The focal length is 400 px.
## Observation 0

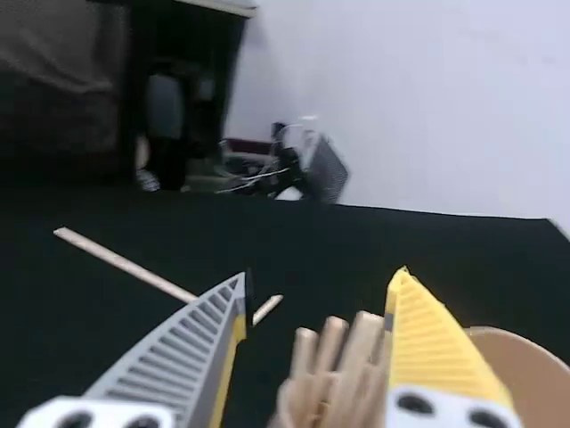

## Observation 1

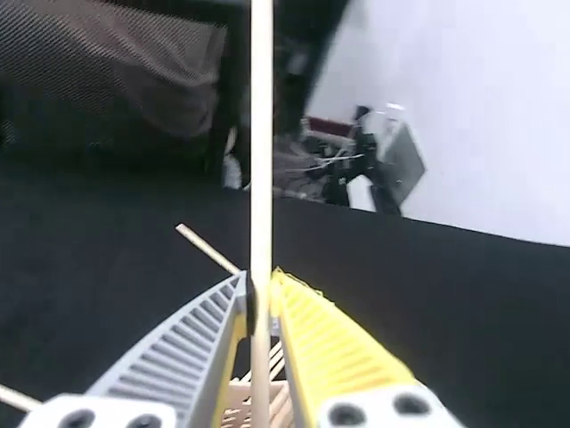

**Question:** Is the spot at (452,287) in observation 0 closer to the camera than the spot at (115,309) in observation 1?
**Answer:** No.

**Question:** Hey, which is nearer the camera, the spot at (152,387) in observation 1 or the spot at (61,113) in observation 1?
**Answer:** The spot at (152,387) in observation 1.

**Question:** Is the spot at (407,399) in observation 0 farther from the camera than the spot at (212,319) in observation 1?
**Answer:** No.

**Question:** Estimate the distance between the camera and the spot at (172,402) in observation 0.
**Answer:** 3.1in.

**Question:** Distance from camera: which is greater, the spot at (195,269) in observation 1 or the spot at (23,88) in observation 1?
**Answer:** The spot at (23,88) in observation 1.

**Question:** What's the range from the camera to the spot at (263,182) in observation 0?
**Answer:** 52.6in.

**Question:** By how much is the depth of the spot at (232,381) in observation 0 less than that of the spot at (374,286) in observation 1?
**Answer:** 7.6in.

